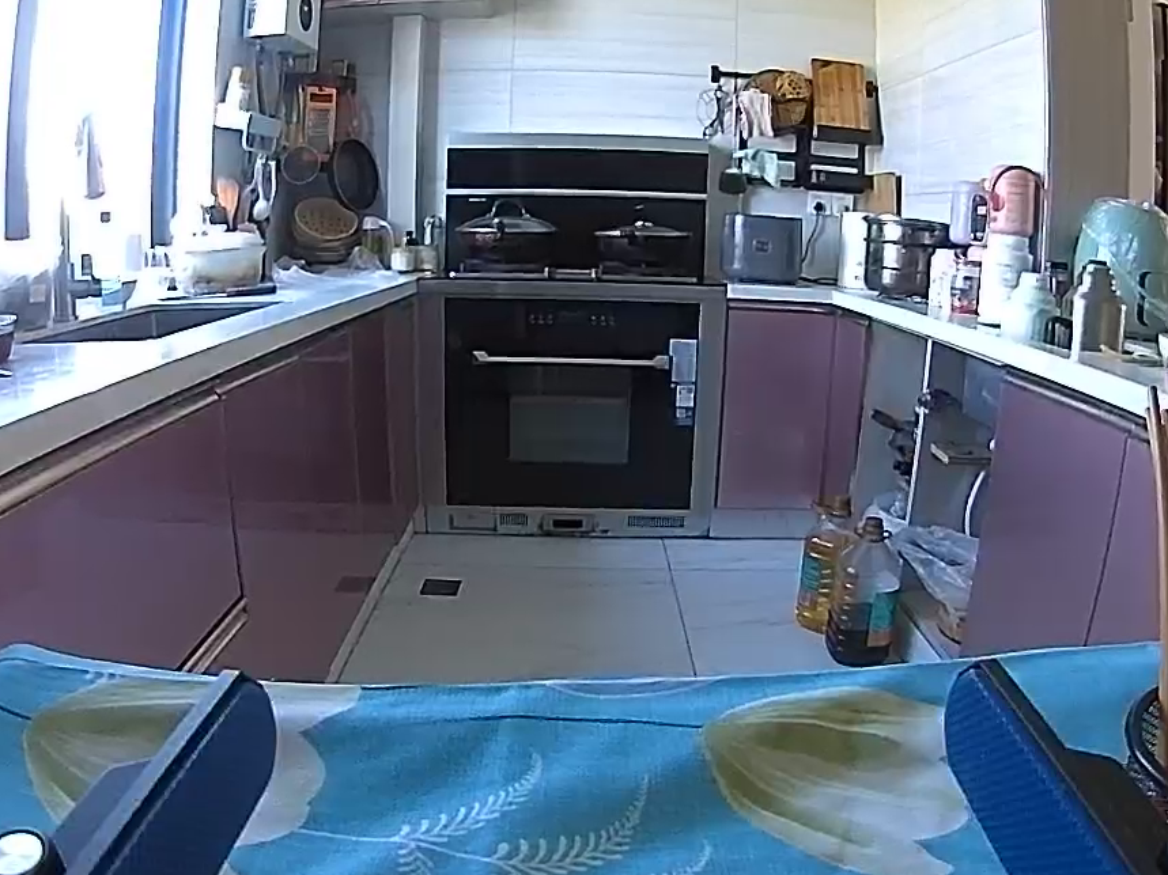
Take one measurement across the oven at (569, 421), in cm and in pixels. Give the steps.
Real size ≈ 71.4 cm
Opposite edges: (567, 533), (572, 287)
Size in pixels = sqrt((572 - 567)^2 + (533 - 287)^2) = 246 px
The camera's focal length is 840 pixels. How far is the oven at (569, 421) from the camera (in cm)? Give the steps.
Depth = focal length * real size / size in pixels = 840 * 71.4 / 246 = 243.8 cm
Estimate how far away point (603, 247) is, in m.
2.447
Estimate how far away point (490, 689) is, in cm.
36.7
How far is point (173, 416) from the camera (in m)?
0.876
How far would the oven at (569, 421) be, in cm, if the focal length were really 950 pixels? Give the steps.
Depth = focal length * real size / size in pixels = 950 * 71.4 / 246 = 275.7 cm
